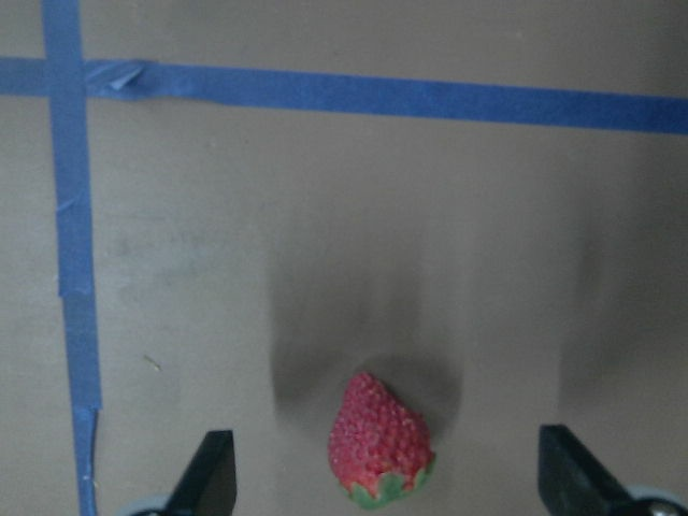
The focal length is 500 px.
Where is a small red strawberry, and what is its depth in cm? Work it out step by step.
Location: (381, 454)
Opposite edges: (337, 416), (420, 485)
Size in pixels = √((420 - 337)² + (485 - 416)²) = 108 px
Actual size ≈ 3.1 cm
Distance from the camera = focal length × actual size / size in pixels = 500 × 3.1 / 108 = 14.4 cm
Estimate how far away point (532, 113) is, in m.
0.14
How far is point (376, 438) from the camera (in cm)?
14.1
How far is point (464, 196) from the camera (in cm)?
14.7
